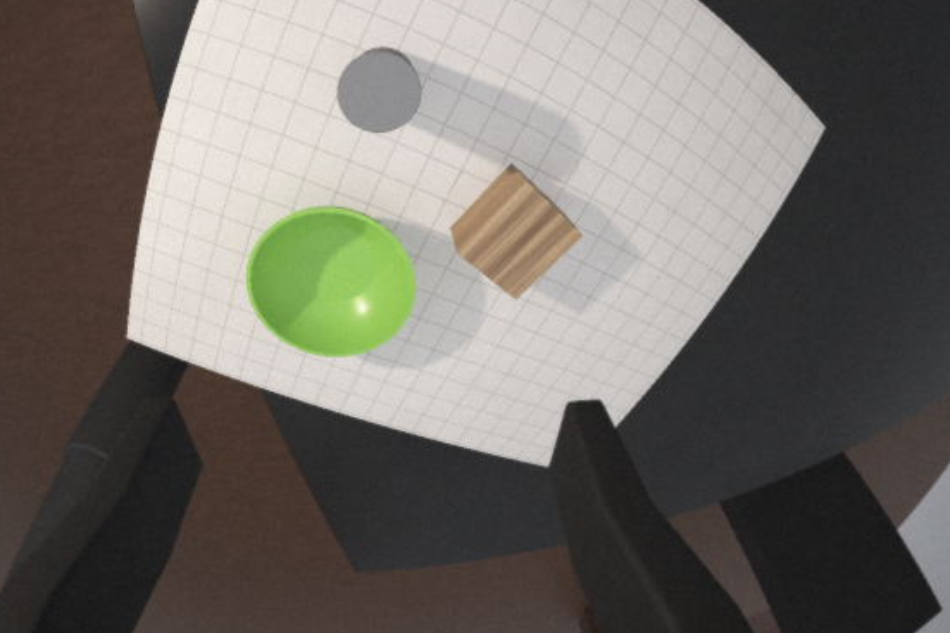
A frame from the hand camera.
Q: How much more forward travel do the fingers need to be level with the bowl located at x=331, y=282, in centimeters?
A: 22 cm.
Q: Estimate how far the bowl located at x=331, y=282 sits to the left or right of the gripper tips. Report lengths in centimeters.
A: Left by 5 cm.
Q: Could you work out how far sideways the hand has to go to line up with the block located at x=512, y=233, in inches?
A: Right by 3 in.
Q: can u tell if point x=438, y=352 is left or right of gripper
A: Right.
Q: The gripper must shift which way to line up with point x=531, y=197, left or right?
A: Right.
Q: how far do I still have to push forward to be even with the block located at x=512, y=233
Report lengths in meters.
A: 0.19 m.
